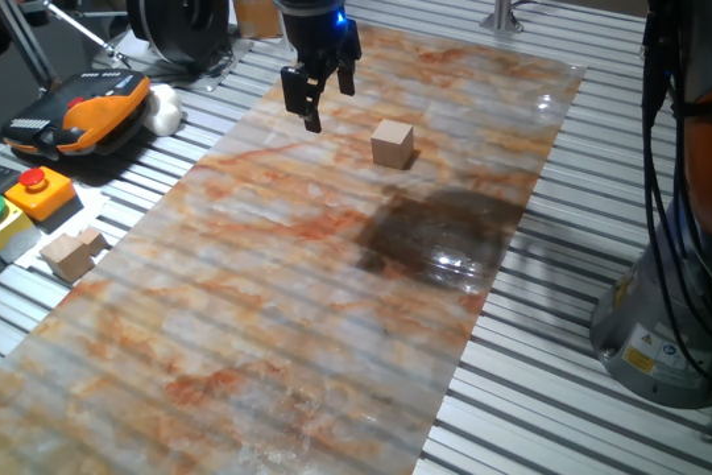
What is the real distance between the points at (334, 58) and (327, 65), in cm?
2.9
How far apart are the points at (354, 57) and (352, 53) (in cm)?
0.6
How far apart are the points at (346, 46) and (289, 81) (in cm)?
13.8
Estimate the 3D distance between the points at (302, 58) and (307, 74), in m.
0.028
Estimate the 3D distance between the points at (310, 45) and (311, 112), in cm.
8.9
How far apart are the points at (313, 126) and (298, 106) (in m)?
0.044
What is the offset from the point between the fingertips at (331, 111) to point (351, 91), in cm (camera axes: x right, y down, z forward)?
2.5, -3.1, 1.8
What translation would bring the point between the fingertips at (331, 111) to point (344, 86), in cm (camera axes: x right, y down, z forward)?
1.6, -3.9, 1.7
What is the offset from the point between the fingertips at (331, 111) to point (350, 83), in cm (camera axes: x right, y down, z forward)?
2.5, -4.0, 0.8
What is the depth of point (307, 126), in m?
0.793
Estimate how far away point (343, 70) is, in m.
0.831
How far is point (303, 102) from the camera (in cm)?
74.4
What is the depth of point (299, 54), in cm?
73.4
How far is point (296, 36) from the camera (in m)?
0.717
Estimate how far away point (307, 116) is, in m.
0.778
